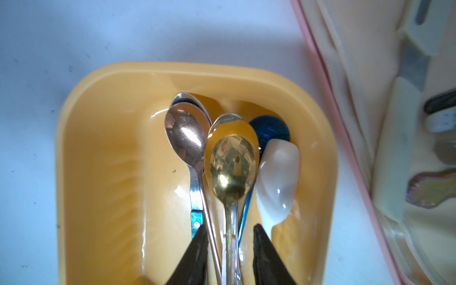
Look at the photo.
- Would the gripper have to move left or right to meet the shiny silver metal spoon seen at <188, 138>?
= left
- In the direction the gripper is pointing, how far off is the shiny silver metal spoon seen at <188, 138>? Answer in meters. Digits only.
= 0.041
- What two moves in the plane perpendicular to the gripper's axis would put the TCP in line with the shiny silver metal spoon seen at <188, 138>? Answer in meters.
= 0.029 to the left, 0.039 up
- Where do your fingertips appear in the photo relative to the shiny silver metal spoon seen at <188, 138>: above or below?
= below
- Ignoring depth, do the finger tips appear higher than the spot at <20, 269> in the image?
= yes
